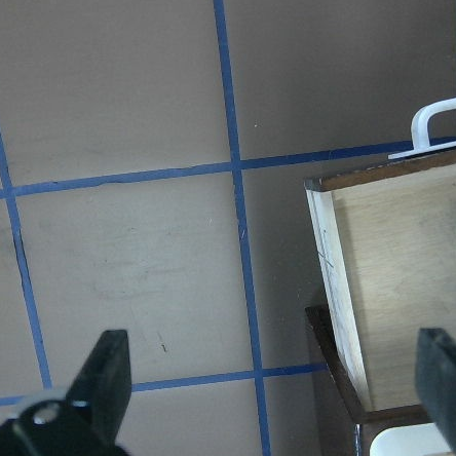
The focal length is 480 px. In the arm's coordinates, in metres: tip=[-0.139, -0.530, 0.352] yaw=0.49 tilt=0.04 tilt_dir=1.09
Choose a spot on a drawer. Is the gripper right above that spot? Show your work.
Drawer: at (445, 260)
Going straight down, the gripper lands at: (245, 192)
Offset right in the image ≈ 0.161 m
Offset up in the image ≈ -0.043 m
Image right, in the arm's axes = (cos(yaw), sin(yaw)) = (cos(0.49), sin(0.49)) = (0.882, 0.471)
Image up, in the arm's axes = (-sin(yaw), cos(yaw)) = (-0.471, 0.882)
Move = offset right × image right + offset up × image up = 0.161 × (0.882, 0.471) + (-0.043) × (-0.471, 0.882) = (0.162, 0.038) m
Goal = tip + move = (-0.139, -0.530) + (0.162, 0.038) = (0.023, -0.492) m
Length of the move = √(0.162² + 0.038²) = 0.166 m
Lined up (within 0.02 m)? 0.166 ≥ 0.02, so no
